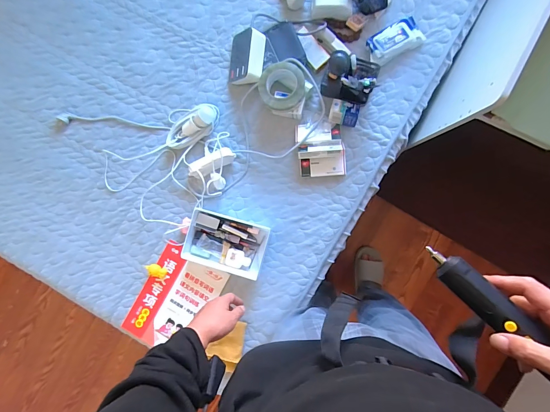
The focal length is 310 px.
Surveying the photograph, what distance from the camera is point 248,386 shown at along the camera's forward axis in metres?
0.43

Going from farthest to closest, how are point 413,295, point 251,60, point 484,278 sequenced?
point 413,295 > point 251,60 > point 484,278

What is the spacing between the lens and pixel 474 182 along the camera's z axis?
1369 mm

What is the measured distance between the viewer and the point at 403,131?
2.820ft

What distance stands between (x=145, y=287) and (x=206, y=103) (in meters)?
0.56

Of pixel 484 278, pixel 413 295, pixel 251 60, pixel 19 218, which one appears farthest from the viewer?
pixel 413 295

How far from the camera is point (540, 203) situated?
1269 mm

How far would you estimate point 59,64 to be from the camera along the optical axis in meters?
0.94

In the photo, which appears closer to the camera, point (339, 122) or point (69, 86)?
point (339, 122)

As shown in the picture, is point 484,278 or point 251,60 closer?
point 484,278

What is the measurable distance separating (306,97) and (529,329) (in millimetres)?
729

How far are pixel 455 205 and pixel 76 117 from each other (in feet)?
4.99

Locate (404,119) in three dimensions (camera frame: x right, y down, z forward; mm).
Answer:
(349, -234, 844)

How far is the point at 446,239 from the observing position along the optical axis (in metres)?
1.22

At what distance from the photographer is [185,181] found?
91.4cm

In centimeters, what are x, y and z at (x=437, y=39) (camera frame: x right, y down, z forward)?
(43.8, -44.8, 84.5)

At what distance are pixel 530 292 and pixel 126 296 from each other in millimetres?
938

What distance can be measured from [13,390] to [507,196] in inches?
90.58

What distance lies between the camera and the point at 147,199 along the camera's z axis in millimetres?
913

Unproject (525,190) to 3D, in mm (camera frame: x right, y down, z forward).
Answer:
(1023, -62, 1284)

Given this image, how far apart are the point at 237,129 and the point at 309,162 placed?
0.777 ft

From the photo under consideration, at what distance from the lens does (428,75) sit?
0.84 metres
